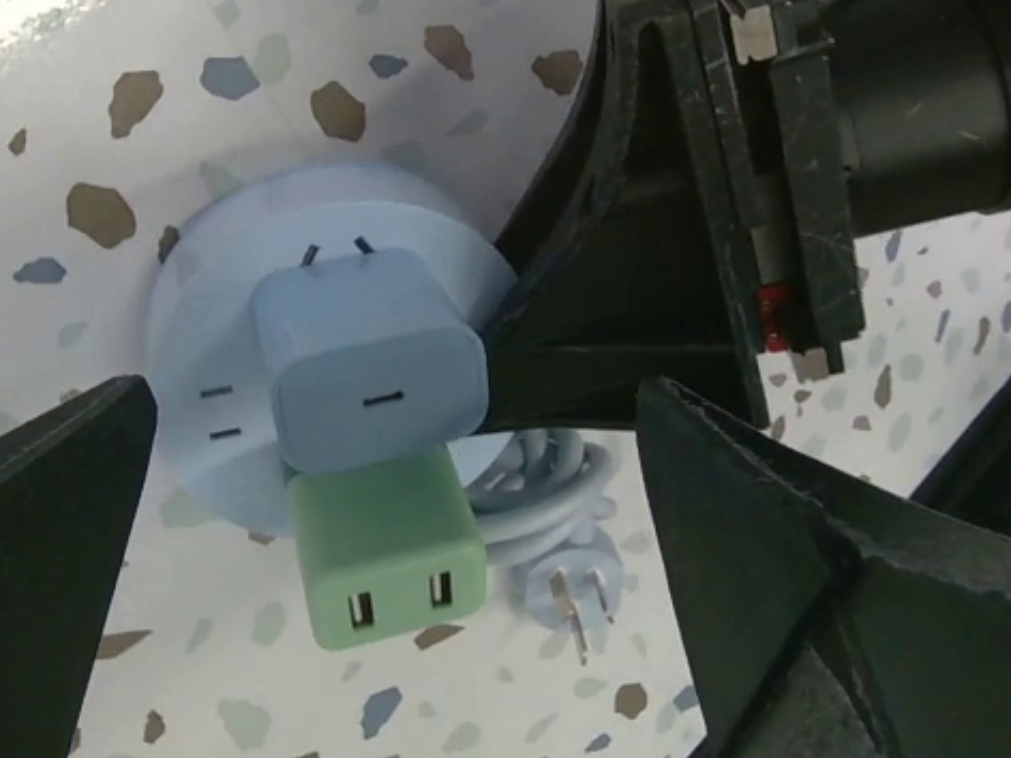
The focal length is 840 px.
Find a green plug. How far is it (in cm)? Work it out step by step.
Pixel: (388, 538)
Edge pixels: (301, 565), (478, 530)
Span in pixels = sqrt((478 - 301)^2 + (565 - 530)^2) = 180 px
Real span ≈ 3.9 cm
Distance = focal length * real span / span in pixels = 840 * 3.9 / 180 = 18.2 cm
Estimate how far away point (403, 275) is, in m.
0.191
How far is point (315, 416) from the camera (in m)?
0.166
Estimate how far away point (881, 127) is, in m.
0.164
